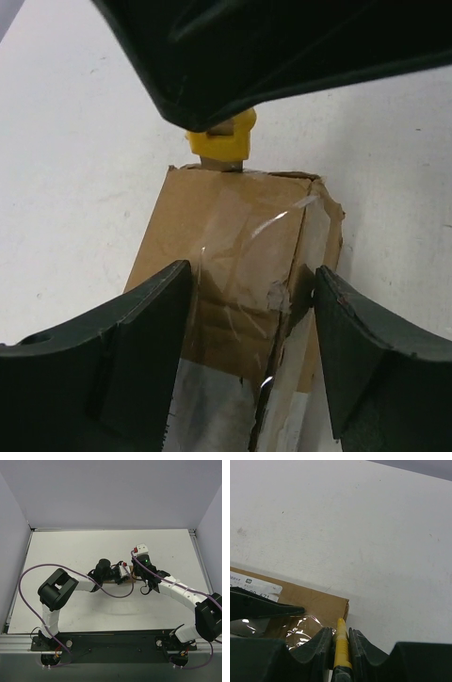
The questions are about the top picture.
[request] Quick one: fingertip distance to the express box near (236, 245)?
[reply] About 1.9 centimeters straight-line.
